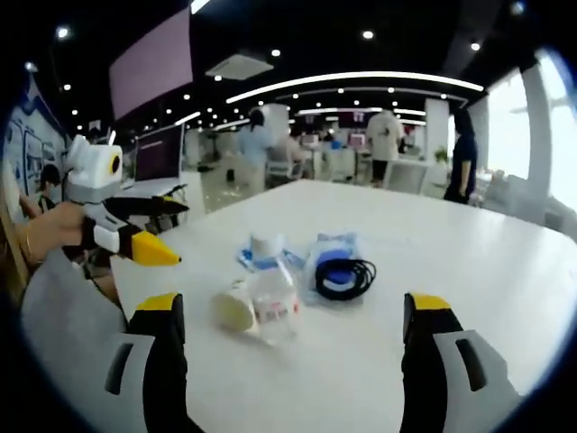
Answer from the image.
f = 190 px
Operator: Does the gap between the lens and the surface at 239,310 exceed 160mm? (yes/no)
Robot: yes
Operator: Depth of the surface at 410,188 from the viewer?
Robot: 1492mm
Operator: What is the depth value of the surface at 380,98?
Robot: 4525mm
Operator: distance camera the surface at 431,215
Robot: 634mm
Operator: Which has the larger distance to the camera, the surface at 353,324 or the surface at 389,135?
Robot: the surface at 389,135
Operator: Find the depth of the surface at 372,367.
Robot: 171mm
Operator: what's the real distance the surface at 239,310 to the surface at 372,367
Robot: 200mm
